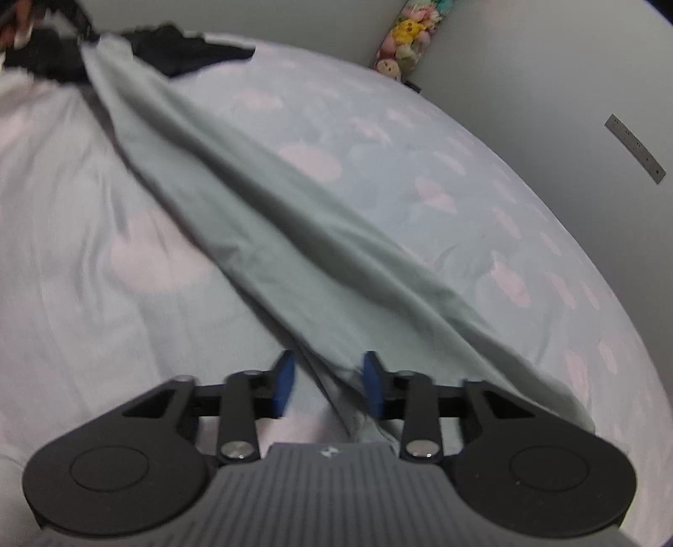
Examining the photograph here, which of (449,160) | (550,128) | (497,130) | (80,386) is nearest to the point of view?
(80,386)

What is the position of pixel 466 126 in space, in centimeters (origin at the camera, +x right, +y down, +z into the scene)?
(81.2, -95.2, 161.3)

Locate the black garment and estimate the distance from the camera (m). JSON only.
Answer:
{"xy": [189, 46], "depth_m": 0.384}

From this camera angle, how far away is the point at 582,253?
2.321 ft

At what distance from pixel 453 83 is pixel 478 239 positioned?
181.2 centimetres

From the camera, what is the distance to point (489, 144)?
5.055 feet

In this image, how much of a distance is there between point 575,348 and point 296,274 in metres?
0.386

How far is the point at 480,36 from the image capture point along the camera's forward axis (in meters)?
1.331

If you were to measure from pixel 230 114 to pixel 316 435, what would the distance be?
0.332 metres

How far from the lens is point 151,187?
7.25 inches

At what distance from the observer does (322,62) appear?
0.714m

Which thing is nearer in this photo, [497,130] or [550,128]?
[550,128]

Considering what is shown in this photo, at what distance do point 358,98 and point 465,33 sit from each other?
1687 millimetres

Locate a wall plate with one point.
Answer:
[634, 147]

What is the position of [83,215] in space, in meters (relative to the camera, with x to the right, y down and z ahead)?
(-0.168, -0.046, 0.159)

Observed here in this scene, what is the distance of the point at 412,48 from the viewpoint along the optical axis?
1.601 metres

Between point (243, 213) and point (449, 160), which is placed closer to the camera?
point (243, 213)

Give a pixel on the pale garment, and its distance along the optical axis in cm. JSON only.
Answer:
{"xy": [274, 219], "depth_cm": 18.3}

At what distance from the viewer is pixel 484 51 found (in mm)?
1355

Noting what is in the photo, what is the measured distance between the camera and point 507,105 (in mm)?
1388
